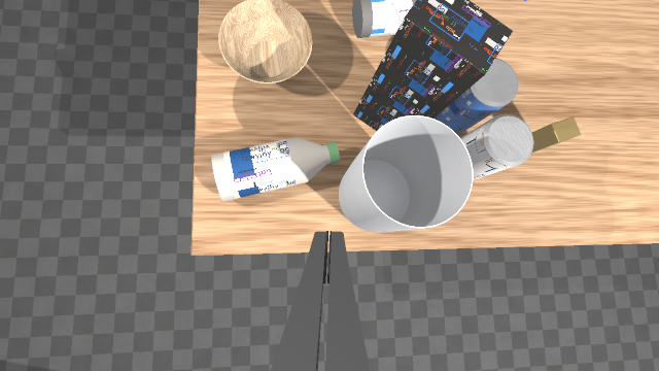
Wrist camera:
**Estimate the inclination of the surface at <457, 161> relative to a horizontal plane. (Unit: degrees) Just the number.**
90

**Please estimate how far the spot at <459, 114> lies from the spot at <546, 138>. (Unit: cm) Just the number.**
12.8

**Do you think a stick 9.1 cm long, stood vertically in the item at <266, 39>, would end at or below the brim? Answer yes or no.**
No.

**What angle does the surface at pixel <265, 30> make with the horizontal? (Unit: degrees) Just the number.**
59

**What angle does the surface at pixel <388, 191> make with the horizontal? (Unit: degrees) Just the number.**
0

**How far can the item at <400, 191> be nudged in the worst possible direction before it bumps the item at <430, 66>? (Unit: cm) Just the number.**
2.7

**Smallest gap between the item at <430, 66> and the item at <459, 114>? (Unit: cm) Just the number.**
2.7

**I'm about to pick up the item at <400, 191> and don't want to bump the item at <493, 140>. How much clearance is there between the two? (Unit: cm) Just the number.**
6.3

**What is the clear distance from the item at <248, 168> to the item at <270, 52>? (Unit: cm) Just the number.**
7.5

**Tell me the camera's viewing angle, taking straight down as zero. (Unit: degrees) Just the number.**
11

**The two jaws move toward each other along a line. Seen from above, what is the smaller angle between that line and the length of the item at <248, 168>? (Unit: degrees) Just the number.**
15

